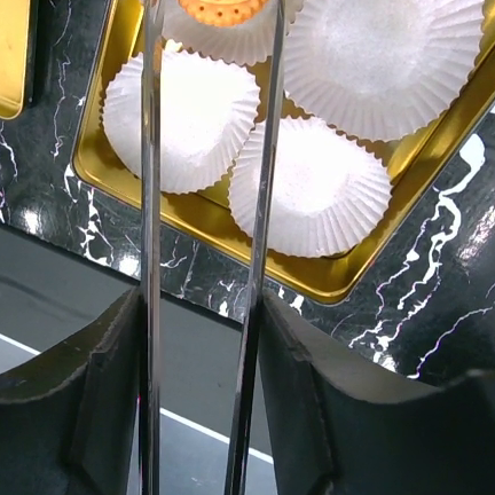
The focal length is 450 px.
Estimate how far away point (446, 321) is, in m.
0.288
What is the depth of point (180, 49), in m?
0.227
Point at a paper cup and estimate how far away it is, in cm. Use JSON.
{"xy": [382, 46], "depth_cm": 20.9}
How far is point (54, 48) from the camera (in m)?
0.278
